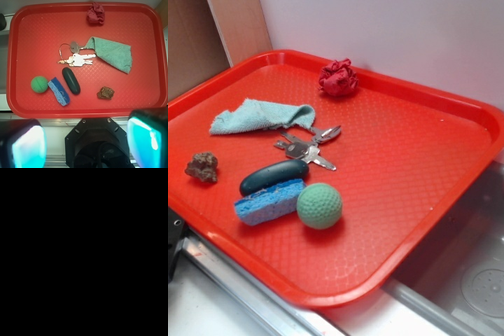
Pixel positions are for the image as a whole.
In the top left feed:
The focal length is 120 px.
Q1. How far into the scene is the teal cloth at column 115, row 53, counting from the camera? Use cm.
A1. 29.1 centimeters.

Q2. how far away is the tray at column 138, row 42 from the camera in this shot
Use cm.
A2. 30.3 centimeters.

Q3. Tell me: the sponge at column 59, row 91 or point column 23, row 14, which is nearer the camera?
A3. The sponge at column 59, row 91.

Q4. Say how far the sponge at column 59, row 91 is from the dark teal pebble at column 71, row 80. Use cm.
A4. 3.7 centimeters.

Q5. What's the depth of the red cloth wad at column 96, row 14 in this frame? Use cm.
A5. 29.3 centimeters.

Q6. between the ball at column 39, row 84 and point column 100, row 67 which is further from camera
A6. Point column 100, row 67.

Q7. For this image, determine the depth of point column 78, row 80. Use cm.
A7. 29.3 centimeters.

